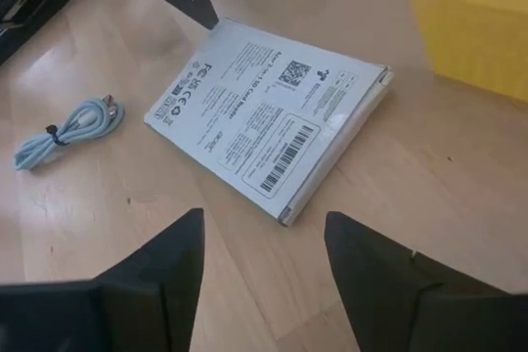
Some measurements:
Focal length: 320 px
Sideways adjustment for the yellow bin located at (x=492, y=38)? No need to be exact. Maybe 7 centimeters to the right.
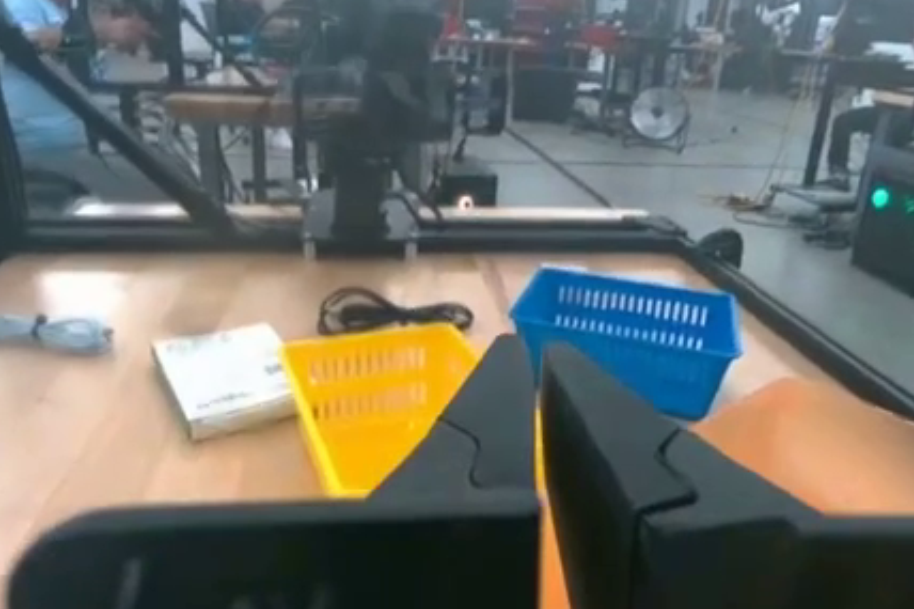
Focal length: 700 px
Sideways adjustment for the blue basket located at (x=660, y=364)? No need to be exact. Maybe 11 centimeters to the right.
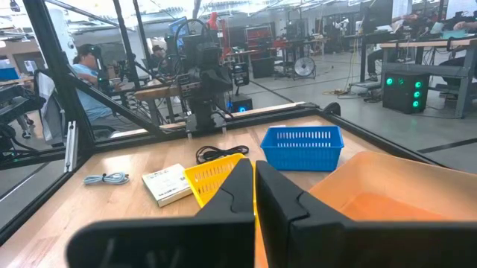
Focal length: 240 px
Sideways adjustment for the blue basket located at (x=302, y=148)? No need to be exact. Maybe 11 centimeters to the right.
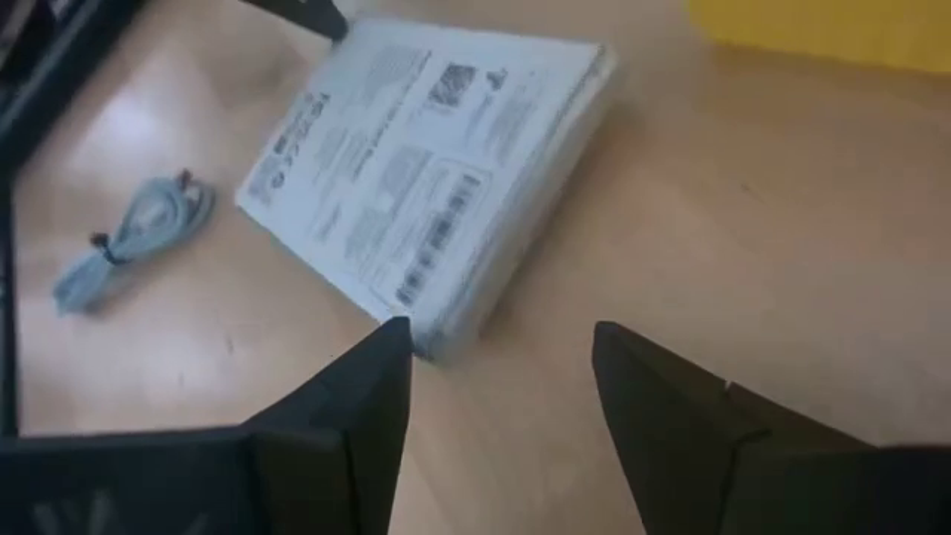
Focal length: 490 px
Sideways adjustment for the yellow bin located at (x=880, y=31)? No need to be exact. Maybe 6 centimeters to the right.
